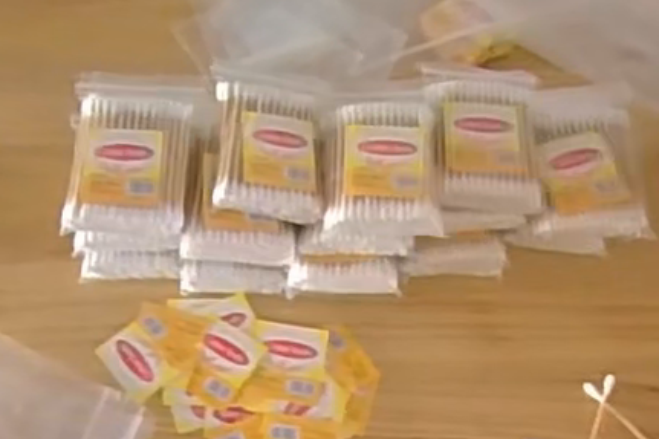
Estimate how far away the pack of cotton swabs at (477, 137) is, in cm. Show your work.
Opposite edges: (490, 74), (491, 213)
Physical size: about 7.3 cm
Size in the image = sqrt((491 - 490)^2 + (213 - 74)^2) = 139 px
Focal length: about 1030 px
Depth = focal length * physical size / size in the image = 1030 * 7.3 / 139 = 54.1 cm
